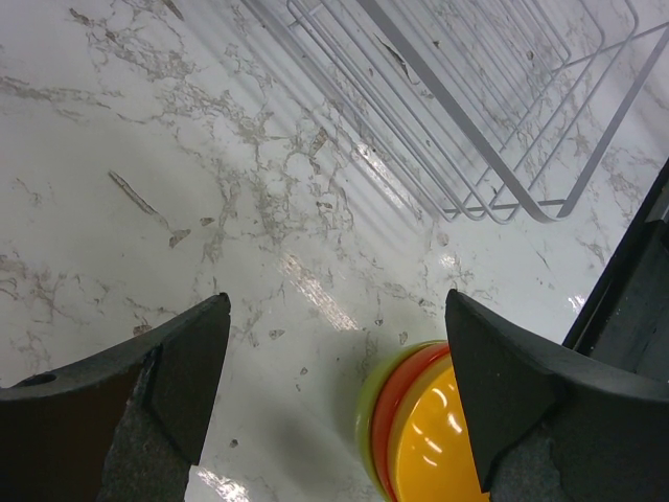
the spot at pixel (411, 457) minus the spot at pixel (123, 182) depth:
-3.5 centimetres.
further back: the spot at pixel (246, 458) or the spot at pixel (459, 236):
The spot at pixel (459, 236).
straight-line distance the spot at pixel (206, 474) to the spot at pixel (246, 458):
2.5 centimetres.
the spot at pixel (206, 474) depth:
25.4 centimetres.
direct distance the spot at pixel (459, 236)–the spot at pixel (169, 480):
31.1 centimetres.
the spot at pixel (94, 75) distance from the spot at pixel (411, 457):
29.9 centimetres.
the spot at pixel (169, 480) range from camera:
9.9 centimetres.
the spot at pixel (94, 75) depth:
25.7 centimetres.
